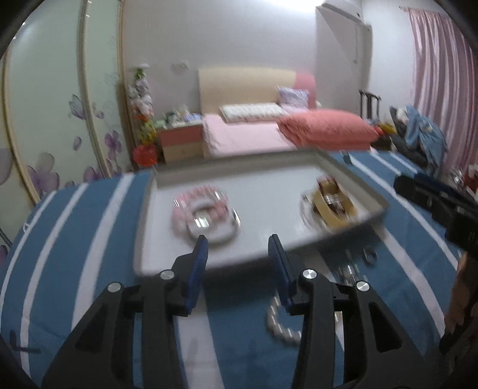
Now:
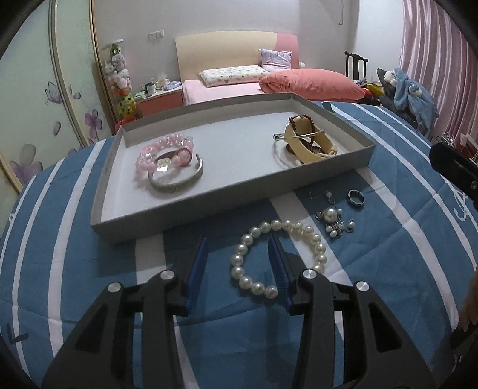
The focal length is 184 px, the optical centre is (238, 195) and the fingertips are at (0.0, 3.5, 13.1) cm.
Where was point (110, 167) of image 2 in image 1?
[146, 213]
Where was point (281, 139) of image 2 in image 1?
[310, 201]
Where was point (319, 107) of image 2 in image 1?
[341, 163]
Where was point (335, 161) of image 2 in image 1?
[356, 223]
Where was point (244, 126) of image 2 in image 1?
[273, 180]
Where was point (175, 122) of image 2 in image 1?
[207, 171]
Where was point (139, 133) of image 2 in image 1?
[170, 177]
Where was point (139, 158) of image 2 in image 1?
[176, 207]
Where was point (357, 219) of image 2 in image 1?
[370, 275]
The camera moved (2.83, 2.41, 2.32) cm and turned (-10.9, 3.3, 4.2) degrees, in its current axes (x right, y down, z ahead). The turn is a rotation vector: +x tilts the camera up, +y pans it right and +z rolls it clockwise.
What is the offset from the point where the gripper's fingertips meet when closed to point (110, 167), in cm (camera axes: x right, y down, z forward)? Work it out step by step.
In image 1: (146, 213)
Lens distortion: too large to triangulate
Estimated depth ≈ 18.2 cm
Right of the camera ≈ -15.7 cm
Down from the camera ≈ -3.4 cm
From the fingertips = (right, down, depth) − fingertips = (-15.7, -3.4, 18.2) − (0.0, 3.5, 13.1) = (-15.7, -6.9, 5.1) cm
If I closed now, would that point be between the fingertips? no
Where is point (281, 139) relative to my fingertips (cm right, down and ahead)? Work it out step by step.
In image 1: (310, 201)
Lens distortion: too large to triangulate
Estimated depth ≈ 22.4 cm
Right of the camera ≈ 5.5 cm
Down from the camera ≈ -7.1 cm
From the fingertips = (right, down, depth) − fingertips = (5.5, -7.1, 22.4) − (0.0, 3.5, 13.1) = (5.5, -10.6, 9.3) cm
If I closed now, would that point be between the fingertips? no
